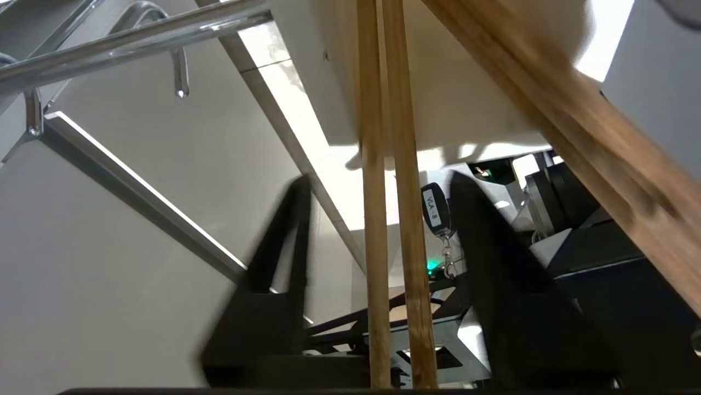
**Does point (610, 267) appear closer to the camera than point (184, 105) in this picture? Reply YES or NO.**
YES

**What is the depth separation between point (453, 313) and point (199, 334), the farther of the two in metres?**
0.124m

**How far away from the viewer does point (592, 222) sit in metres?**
0.290m

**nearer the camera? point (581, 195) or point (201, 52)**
Point (581, 195)

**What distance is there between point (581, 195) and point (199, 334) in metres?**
0.443m

